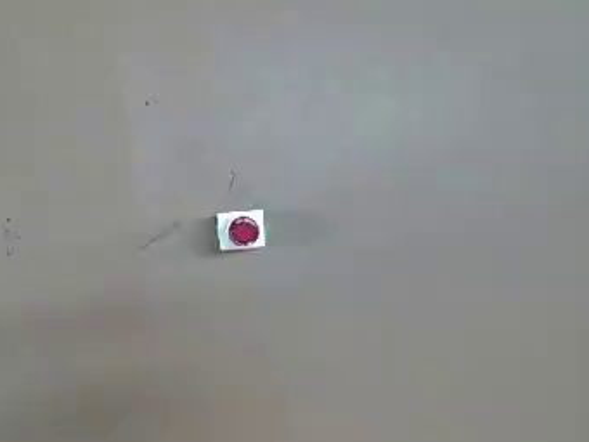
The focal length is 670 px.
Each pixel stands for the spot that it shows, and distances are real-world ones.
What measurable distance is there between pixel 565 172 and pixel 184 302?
0.35 metres

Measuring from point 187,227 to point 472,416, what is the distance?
31.0 cm

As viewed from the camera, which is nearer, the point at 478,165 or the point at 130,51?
the point at 130,51

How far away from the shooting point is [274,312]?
0.59 meters

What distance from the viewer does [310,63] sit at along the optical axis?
1.929 ft

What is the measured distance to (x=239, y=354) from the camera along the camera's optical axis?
589 mm

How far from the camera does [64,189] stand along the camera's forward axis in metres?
0.56

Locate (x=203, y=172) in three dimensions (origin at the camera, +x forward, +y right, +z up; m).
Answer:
(0.579, -0.079, 0.041)

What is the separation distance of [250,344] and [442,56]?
0.30 metres

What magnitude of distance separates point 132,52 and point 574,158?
1.290ft

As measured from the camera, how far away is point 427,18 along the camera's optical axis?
59.9 cm

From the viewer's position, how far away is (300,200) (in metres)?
0.59

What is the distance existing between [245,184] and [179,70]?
0.11 m

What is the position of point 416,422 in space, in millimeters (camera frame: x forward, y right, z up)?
(612, 110, -183)

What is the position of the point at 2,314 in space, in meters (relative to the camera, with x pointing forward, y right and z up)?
(0.560, -0.256, -0.082)

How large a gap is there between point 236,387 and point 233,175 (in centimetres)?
18.7

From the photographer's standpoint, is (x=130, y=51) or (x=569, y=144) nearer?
(x=130, y=51)

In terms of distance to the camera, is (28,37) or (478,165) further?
(478,165)

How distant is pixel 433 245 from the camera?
609mm

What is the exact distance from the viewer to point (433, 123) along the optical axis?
1.982ft

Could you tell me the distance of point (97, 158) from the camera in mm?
567
